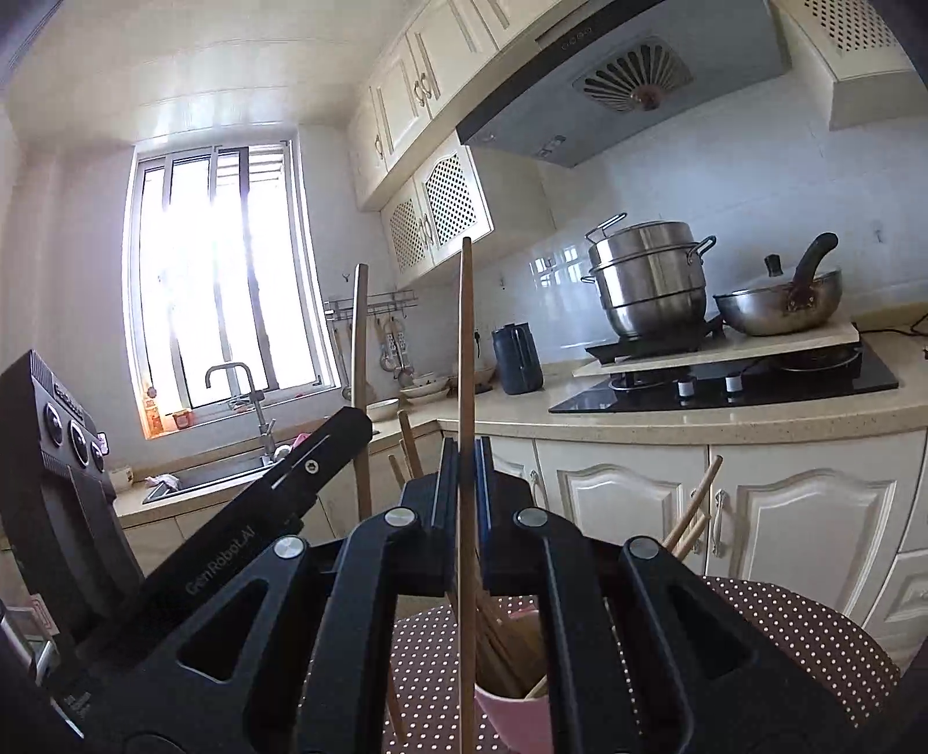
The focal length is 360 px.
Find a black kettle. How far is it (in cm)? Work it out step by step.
Location: (514, 344)
Edges: (497, 363), (537, 353)
Span in pixels = sqrt((537 - 497)**2 + (363 - 353)**2) = 41 px
Real span ~ 13.7 cm
Depth = focal length * real span / span in pixels = 360 * 13.7 / 41 = 120.3 cm
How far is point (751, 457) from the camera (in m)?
0.39
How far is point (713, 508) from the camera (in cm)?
45.1
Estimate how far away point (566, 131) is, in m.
0.89
